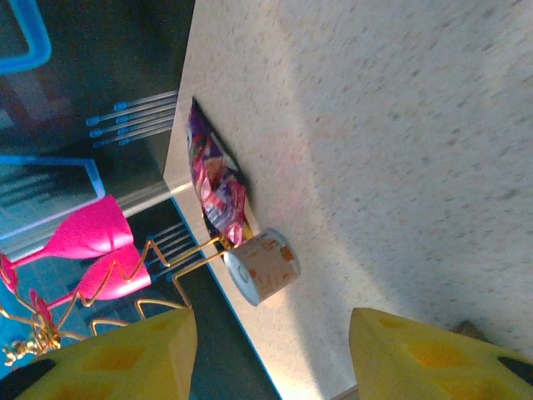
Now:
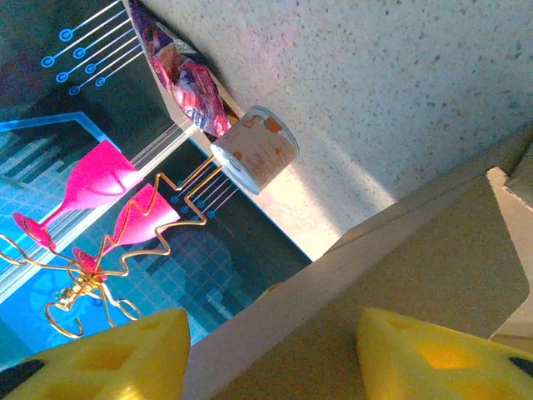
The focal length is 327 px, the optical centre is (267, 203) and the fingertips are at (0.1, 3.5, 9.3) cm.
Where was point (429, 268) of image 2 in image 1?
out of view
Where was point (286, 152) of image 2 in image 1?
[290, 277]
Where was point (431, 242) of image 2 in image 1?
out of view
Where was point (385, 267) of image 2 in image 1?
out of view
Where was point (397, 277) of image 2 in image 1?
out of view
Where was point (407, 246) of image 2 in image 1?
out of view
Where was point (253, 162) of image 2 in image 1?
[264, 281]
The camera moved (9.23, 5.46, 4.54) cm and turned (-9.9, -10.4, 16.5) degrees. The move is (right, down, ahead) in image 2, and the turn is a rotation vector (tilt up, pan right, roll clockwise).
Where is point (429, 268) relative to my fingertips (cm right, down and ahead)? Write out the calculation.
Match in image 1: out of view, so can't triangulate
Estimated depth ≈ 12.3 cm
Right of the camera = (x − centre x) × depth ÷ focal length = (429 − 267) × 12.3 ÷ 327 = 6.1 cm
Down from the camera = (y − centre y) × depth ÷ focal length = (268 − 203) × 12.3 ÷ 327 = 2.4 cm
From the fingertips = (right, down, depth) − fingertips = (6.1, 2.4, 12.3) − (0.1, 3.5, 9.3) = (6.0, -1.1, 3.0) cm
Between the fingers? no
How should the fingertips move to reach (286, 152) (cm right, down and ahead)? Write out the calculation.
Match in image 1: (290, 277)
Lens distortion: small
With the camera's turn undone = (290, 277) rotated by (9.9, 10.4, -16.5) degrees = (362, 203)
Parallax in x = 362 − 286 = 76 px
Pixels from centre = 362 − 267 = 95 px
Depth = (focal length × move right − pixels from centre × move ahead) ÷ parallax = (327 × 9.23 − 95 × 4.54) ÷ 76 = (3018.21 − 431.3) ÷ 76 = 2586.91 ÷ 76 = 34.0 cm
Right of the camera = (x − centre x) × depth ÷ focal length = (286 − 267) × 34.0 ÷ 327 = 2.0 cm
Down from the camera = (y − centre y) × depth ÷ focal length = (152 − 203) × 34.0 ÷ 327 = -5.3 cm
From the fingertips = (right, down, depth) − fingertips = (2.0, -5.3, 34.0) − (0.1, 3.5, 9.3) = (1.9, -8.8, 24.7) cm
Between the fingers? no
